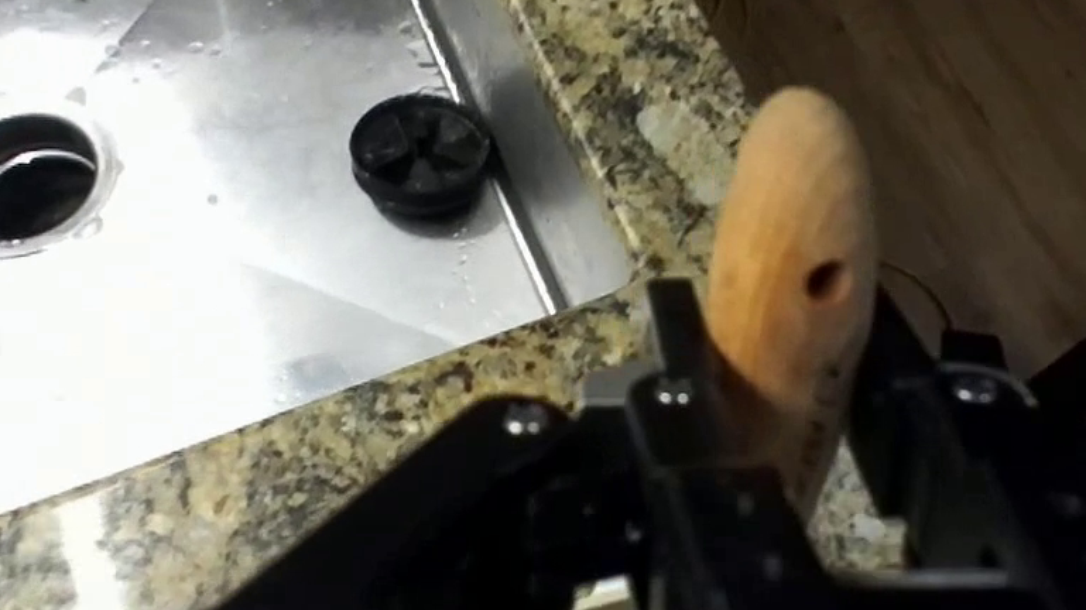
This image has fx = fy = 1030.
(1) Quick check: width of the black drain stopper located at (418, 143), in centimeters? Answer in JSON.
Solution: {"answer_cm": 8.3}
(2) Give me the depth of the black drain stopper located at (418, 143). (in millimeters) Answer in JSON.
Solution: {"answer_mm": 632}
